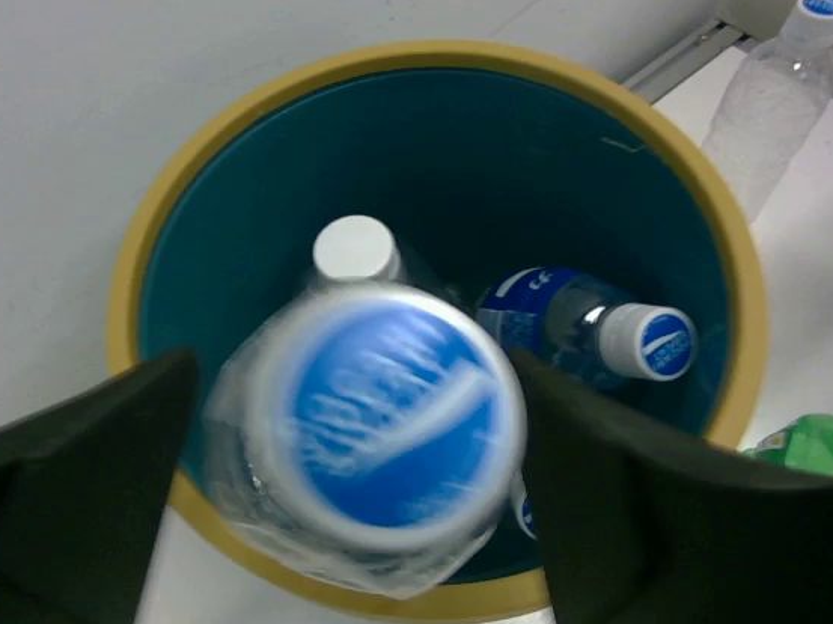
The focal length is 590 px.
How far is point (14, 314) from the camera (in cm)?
37.6
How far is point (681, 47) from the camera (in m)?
0.663
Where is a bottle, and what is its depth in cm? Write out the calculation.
Pixel: (781, 88)
Opposite edges: (737, 73), (817, 121)
Size in the image = sqrt((817 - 737)^2 + (121 - 73)^2) = 93 px
Physical size ≈ 6.2 cm
Depth = focal length * physical size / size in the image = 590 * 6.2 / 93 = 39.3 cm
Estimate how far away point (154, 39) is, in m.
0.315
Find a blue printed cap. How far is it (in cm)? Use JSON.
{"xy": [386, 422], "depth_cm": 13.3}
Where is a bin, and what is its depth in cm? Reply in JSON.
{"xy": [503, 159], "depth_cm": 31.3}
